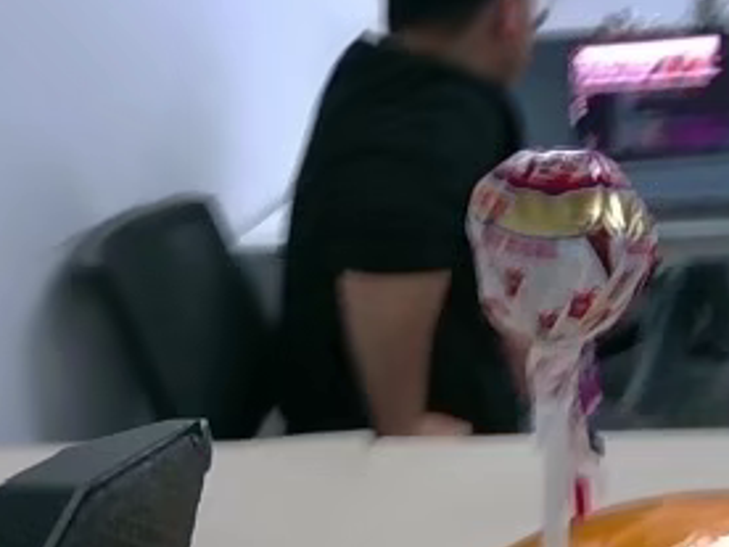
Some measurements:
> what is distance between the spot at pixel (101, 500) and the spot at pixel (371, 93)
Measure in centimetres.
94.5 centimetres.
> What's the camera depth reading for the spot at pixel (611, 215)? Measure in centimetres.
15.5 centimetres.
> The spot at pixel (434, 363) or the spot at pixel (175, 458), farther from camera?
The spot at pixel (434, 363).
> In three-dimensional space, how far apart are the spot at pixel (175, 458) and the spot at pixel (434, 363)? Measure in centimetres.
83.8 centimetres.
